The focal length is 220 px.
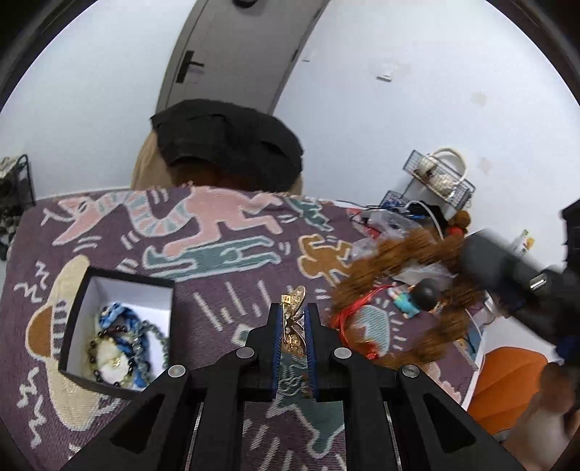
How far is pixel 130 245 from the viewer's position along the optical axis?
26.3 cm

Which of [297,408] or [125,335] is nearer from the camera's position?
[125,335]

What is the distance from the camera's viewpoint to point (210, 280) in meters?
0.285

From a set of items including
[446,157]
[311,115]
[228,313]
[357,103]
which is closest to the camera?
[228,313]

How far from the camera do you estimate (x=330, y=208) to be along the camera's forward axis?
1.899ft

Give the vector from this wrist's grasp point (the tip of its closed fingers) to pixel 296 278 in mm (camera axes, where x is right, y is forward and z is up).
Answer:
(7, 224, -7)

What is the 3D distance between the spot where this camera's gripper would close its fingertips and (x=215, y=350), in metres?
0.140

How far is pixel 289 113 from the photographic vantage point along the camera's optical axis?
1.366 metres

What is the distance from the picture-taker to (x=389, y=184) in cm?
91.6

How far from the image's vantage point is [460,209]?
624mm

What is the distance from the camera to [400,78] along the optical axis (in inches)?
28.75

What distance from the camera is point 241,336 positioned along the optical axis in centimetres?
24.4

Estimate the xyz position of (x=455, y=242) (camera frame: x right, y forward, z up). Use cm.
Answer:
(6.9, 7.6, 0.4)

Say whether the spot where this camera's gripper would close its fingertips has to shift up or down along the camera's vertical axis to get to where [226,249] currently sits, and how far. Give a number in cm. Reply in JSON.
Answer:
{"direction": "up", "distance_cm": 3.8}

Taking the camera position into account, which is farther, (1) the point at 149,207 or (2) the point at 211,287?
(1) the point at 149,207

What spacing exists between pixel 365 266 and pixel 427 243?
32 mm

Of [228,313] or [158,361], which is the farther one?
[228,313]

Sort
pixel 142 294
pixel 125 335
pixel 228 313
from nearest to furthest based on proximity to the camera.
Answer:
pixel 125 335 < pixel 142 294 < pixel 228 313

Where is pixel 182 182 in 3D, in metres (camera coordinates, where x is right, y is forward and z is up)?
(-0.282, 0.506, 0.178)

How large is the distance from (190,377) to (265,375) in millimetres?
28

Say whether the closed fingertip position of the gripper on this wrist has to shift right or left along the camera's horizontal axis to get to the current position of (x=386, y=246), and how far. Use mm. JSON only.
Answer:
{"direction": "right", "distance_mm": 45}

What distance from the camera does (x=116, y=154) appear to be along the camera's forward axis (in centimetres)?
105.5

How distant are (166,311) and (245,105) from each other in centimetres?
162.4

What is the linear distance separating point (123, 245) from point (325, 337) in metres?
0.310

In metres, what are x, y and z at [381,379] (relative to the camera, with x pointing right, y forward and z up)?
(0.033, 0.068, -0.047)

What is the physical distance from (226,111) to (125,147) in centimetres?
112.1

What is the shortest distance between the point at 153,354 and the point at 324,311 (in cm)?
23.1
